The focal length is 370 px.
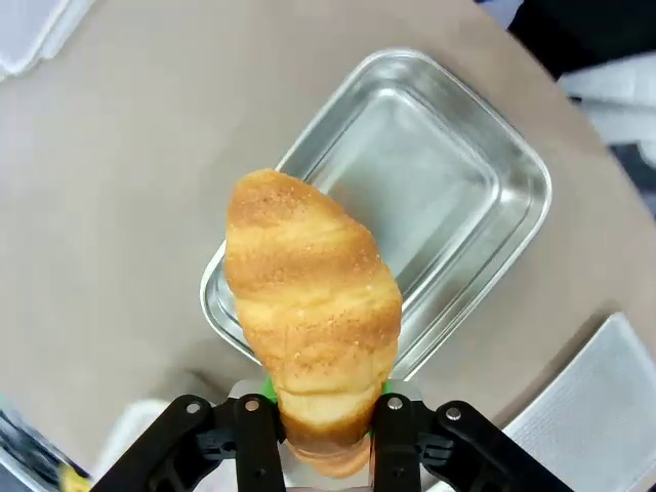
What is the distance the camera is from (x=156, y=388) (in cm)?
28.0

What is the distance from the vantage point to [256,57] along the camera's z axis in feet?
0.70

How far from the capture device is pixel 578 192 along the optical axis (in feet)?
0.74

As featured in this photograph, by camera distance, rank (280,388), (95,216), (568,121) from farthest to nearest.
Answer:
(95,216), (568,121), (280,388)

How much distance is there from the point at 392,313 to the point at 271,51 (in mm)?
189

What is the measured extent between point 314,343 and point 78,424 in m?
0.37

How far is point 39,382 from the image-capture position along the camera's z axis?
0.29 metres

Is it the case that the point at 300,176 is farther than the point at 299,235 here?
Yes

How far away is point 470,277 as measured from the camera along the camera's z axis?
0.23 m

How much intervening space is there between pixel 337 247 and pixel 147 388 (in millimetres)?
267

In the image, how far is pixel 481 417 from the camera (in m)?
0.09

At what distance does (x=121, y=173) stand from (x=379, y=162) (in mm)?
181

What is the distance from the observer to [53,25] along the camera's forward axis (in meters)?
0.20

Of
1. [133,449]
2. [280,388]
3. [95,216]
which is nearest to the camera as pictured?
[133,449]

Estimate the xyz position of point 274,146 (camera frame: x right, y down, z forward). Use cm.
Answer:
(-3.5, -6.8, 22.9)

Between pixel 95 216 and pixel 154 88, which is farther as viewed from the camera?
pixel 95 216

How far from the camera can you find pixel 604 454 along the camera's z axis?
28.8cm

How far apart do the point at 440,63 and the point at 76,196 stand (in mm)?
279

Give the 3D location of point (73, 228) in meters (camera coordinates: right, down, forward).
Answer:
(-0.203, -0.020, 0.247)

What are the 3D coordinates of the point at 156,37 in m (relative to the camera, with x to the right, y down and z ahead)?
(-0.121, -0.151, 0.210)

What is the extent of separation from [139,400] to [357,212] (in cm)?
24.8

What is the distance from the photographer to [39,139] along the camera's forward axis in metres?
0.23

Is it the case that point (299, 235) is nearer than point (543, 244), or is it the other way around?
point (299, 235)
